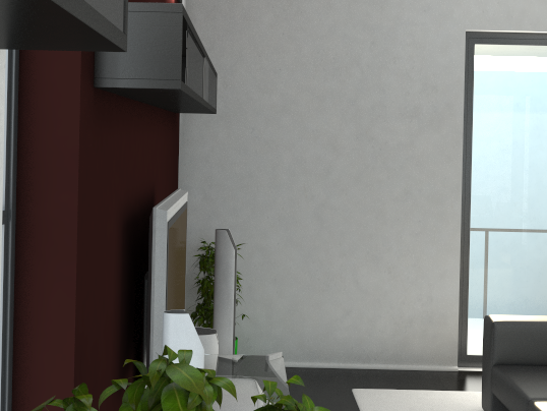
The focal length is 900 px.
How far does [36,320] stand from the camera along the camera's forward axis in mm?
2929

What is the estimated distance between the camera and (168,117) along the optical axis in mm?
6085

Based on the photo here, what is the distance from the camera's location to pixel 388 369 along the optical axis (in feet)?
23.9

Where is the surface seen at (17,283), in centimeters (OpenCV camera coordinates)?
(-83, 25, 292)

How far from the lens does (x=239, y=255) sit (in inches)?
284

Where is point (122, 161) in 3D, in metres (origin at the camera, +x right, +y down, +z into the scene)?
(-0.66, -0.19, 3.91)

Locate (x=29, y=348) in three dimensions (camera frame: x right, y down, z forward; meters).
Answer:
(-0.79, 0.46, 2.93)

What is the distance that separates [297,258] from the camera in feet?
23.7

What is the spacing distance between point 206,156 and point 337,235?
1.21m

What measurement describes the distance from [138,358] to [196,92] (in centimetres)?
147

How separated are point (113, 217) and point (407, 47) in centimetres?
404

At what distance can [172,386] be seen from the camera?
4.22ft

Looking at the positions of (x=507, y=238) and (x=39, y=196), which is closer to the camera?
(x=39, y=196)

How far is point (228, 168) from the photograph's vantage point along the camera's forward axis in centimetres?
715

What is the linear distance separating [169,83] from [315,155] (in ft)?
13.4

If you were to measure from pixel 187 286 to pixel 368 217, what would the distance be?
1539 millimetres

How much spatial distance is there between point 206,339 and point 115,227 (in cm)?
228

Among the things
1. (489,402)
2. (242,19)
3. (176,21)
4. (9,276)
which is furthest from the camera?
(242,19)

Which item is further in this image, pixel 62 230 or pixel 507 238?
pixel 507 238

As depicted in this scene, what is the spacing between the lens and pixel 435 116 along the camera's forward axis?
23.5 ft

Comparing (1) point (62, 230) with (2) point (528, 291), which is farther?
(2) point (528, 291)

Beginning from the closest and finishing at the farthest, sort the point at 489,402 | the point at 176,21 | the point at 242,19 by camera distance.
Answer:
the point at 176,21
the point at 489,402
the point at 242,19

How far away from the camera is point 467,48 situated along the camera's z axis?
23.7ft
